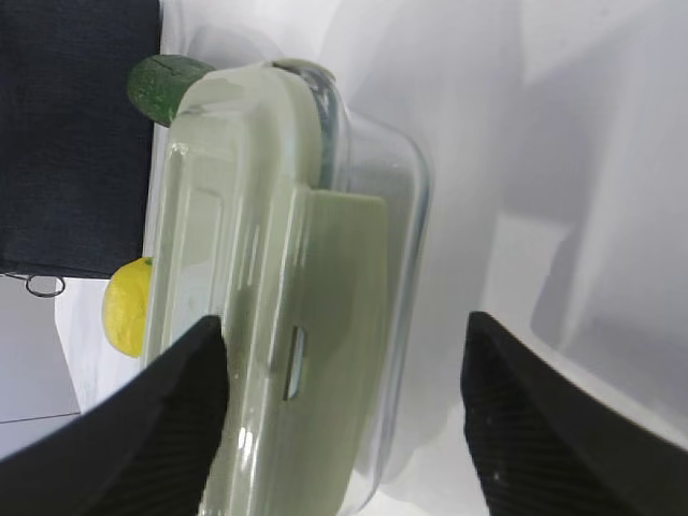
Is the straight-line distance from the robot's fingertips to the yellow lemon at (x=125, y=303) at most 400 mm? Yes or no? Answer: yes
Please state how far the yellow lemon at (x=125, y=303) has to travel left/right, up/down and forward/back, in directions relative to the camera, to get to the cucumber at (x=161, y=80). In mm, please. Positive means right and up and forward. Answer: 36, 126, -40
